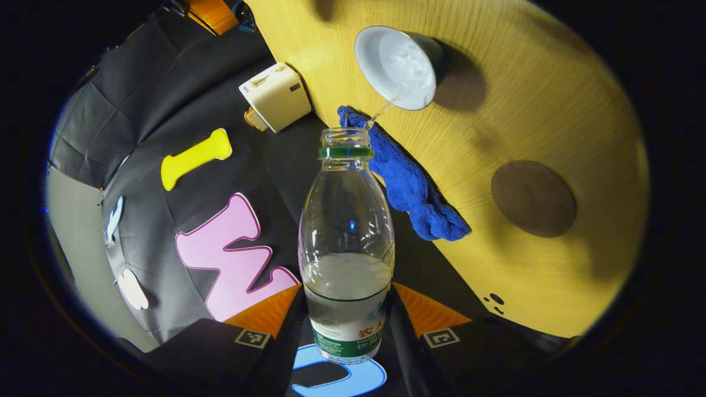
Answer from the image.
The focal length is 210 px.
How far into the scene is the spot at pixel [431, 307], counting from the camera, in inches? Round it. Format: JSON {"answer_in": 4}
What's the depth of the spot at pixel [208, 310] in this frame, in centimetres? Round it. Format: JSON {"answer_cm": 35}
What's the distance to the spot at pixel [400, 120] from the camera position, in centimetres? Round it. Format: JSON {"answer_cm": 28}
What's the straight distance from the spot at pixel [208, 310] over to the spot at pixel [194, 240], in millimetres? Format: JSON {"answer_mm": 227}
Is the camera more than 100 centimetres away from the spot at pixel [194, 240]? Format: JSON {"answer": false}
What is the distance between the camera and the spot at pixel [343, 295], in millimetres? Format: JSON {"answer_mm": 101}
